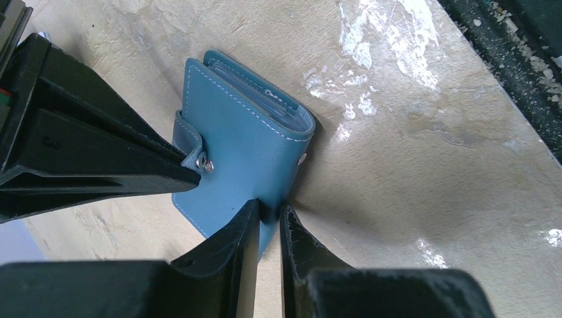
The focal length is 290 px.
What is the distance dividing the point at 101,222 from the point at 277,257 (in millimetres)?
245

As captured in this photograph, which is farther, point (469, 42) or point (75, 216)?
point (75, 216)

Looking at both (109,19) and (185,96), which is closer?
(185,96)

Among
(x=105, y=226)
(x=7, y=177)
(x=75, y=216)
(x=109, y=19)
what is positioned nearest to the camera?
(x=7, y=177)

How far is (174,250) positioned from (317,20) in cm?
21.5

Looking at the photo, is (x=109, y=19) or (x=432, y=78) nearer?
(x=432, y=78)

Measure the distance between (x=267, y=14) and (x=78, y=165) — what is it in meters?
0.097

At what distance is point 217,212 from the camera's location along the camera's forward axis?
0.542ft

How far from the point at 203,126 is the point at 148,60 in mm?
71

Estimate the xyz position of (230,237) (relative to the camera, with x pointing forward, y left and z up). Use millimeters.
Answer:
(94, 18, -25)

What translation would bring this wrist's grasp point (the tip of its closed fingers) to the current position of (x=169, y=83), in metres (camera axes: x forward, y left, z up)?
(0.028, 0.064, 0.073)

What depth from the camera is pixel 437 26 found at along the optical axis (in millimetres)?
94

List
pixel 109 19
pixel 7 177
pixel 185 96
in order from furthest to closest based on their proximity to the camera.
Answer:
pixel 109 19, pixel 185 96, pixel 7 177

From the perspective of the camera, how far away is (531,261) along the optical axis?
102 millimetres

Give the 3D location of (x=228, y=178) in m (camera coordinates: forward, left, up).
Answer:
(0.151, 0.030, -0.009)

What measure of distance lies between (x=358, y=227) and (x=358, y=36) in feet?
0.278

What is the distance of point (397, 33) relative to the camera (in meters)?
0.101

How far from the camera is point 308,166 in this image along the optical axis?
0.460 feet

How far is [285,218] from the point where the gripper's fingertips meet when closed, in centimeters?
3.4

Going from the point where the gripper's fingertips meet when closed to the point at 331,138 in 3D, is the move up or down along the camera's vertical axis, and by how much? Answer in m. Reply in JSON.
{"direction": "up", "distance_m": 0.035}

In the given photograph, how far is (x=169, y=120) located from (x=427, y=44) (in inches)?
6.16

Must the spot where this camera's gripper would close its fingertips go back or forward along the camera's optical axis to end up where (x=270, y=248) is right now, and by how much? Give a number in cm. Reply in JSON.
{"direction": "forward", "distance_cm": 2.7}

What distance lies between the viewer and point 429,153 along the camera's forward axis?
109mm

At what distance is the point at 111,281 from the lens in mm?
32

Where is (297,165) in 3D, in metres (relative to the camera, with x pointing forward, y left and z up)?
(0.132, -0.005, -0.002)

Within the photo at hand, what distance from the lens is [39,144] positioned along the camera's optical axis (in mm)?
89

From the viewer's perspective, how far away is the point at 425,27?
3.79 inches
